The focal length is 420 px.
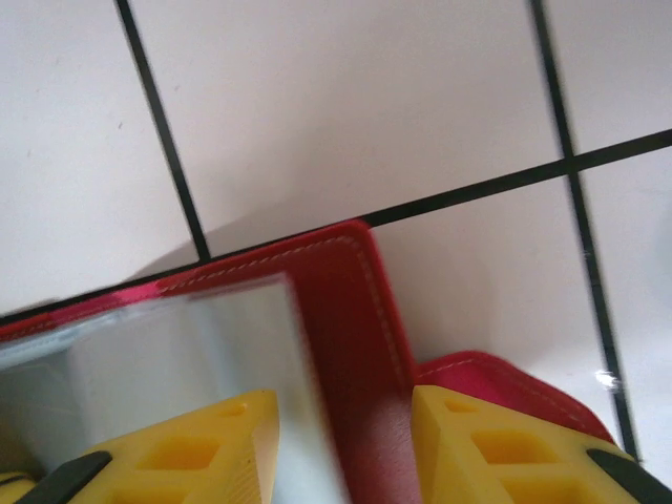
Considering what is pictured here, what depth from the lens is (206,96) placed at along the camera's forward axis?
0.110 metres

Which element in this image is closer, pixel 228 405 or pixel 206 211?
pixel 228 405

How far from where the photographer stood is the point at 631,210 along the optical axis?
0.102m

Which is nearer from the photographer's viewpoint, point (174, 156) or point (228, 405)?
point (228, 405)

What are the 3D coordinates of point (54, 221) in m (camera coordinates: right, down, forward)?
(-0.083, -0.010, 0.121)

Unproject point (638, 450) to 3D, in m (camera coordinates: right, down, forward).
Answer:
(0.083, 0.053, 0.112)

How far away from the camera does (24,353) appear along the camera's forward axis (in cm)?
11.2

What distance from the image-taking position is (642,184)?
0.101 meters

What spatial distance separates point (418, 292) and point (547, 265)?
3.4cm

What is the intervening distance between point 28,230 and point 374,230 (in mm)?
102

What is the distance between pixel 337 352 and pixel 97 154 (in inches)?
3.42

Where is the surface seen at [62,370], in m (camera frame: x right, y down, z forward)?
(-0.075, 0.031, 0.112)

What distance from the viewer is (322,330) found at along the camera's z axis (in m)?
0.104

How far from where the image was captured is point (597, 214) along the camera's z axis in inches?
4.08

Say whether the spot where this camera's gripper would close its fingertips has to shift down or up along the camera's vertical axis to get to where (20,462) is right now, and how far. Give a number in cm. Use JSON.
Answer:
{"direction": "down", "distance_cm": 3.0}

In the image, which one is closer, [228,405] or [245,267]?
[228,405]

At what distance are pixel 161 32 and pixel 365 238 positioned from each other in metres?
0.077

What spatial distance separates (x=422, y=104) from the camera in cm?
10.4

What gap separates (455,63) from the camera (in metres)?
0.102

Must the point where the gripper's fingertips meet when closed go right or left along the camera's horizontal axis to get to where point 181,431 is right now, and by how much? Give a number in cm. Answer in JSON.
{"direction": "left", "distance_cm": 2.9}

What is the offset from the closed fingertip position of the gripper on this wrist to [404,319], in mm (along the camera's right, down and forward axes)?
(17, -17, 20)

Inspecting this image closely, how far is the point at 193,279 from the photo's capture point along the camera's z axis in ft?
0.380

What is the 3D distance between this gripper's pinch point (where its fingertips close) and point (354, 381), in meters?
0.012

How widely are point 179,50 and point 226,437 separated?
0.097m

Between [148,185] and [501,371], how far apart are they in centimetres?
10.9
